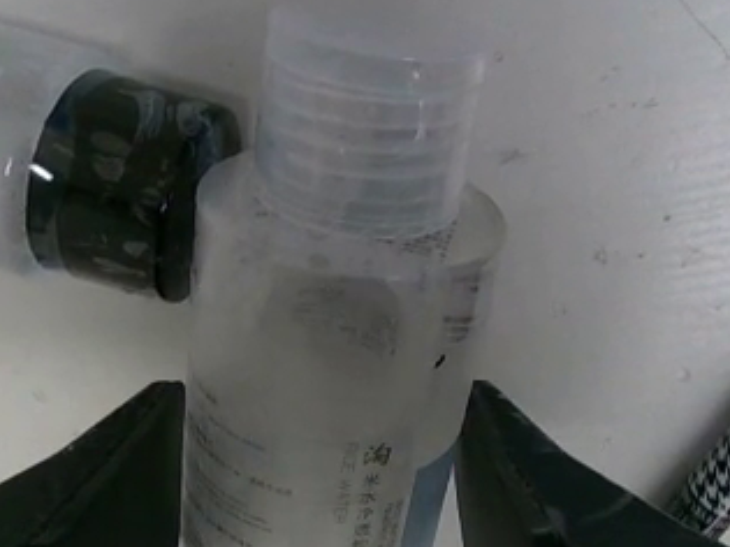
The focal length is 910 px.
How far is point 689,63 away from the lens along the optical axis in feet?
0.403

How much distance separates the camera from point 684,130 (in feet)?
0.417

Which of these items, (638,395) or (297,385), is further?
(638,395)

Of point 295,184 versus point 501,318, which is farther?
point 501,318

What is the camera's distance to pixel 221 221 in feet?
0.370

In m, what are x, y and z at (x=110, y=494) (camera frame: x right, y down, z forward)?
(-0.028, 0.025, 0.099)

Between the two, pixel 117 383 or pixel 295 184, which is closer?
pixel 295 184

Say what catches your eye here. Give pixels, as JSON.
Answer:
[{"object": "clear vial", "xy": [320, 406]}]

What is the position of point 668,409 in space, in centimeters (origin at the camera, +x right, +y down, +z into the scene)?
(4.9, 2.2, 14.7)

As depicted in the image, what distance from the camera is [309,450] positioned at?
0.386 ft

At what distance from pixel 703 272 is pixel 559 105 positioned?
3.3 cm

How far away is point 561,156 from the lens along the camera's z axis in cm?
13.3

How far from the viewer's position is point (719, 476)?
0.146 metres

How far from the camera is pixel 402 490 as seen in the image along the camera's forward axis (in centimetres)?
12.4

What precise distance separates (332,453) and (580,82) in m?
0.061

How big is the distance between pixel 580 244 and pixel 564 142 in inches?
0.64

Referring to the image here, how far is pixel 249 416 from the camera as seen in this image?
0.118 metres

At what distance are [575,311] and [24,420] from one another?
0.370ft
